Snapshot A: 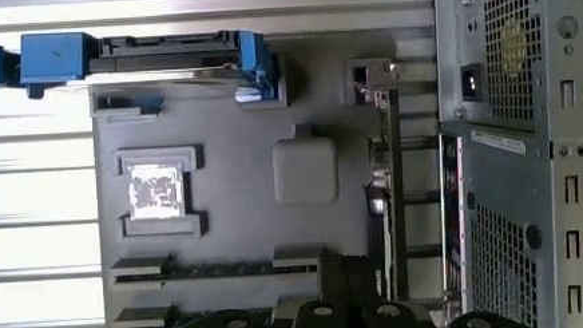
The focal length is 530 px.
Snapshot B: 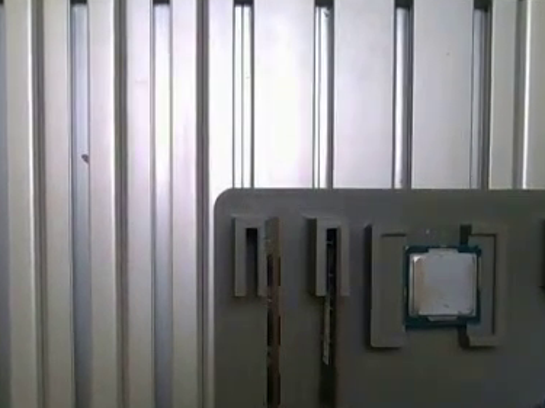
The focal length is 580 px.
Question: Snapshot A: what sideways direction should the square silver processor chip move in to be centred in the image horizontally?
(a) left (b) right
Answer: (b)

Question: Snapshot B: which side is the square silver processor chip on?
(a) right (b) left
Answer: (a)

